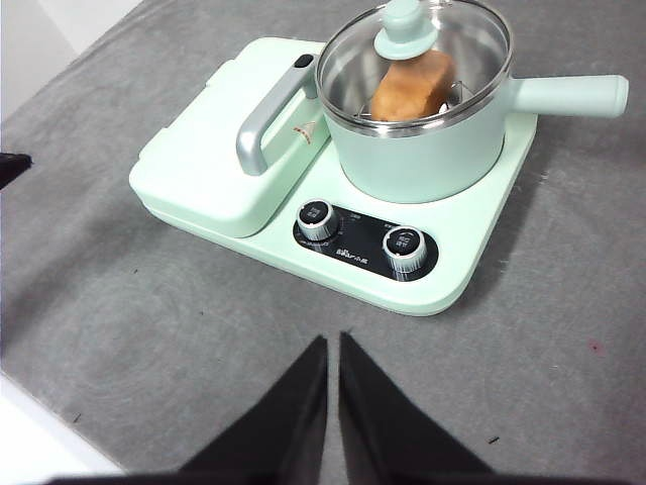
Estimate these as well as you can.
Find the distance between the spot at (631, 201) and the camera. Reply in plain English.
Looks like 408 mm.
Tell me the distance between the camera and the potato at (413, 88). Reply in plain English.
It's 365 mm away.
The pot at (423, 152) vs the griddle cover at (212, 167): is the first one nearer the camera? Reply YES or NO.
YES
Camera distance of the spot at (287, 337)? Reply in plain English.
It's roughly 415 mm from the lens.
